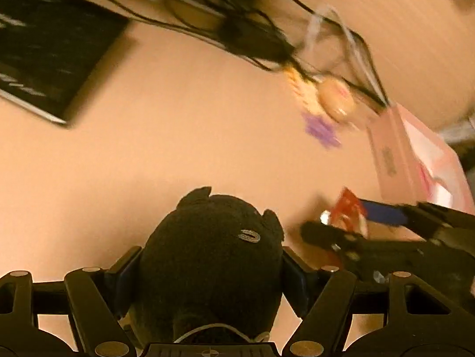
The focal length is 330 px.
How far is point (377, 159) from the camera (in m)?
0.45
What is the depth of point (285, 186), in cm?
33.9
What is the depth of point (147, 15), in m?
0.39
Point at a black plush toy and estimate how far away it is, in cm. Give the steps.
Location: (213, 252)
Endpoints: (138, 265), (281, 270)
Span in pixels = sqrt((281 - 138)^2 + (270 - 265)^2) = 143 px
True span: about 5.2 cm
Distance = focal length * true span / span in pixels = 330 * 5.2 / 143 = 12.0 cm
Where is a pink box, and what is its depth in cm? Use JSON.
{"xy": [415, 159], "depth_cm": 38.6}
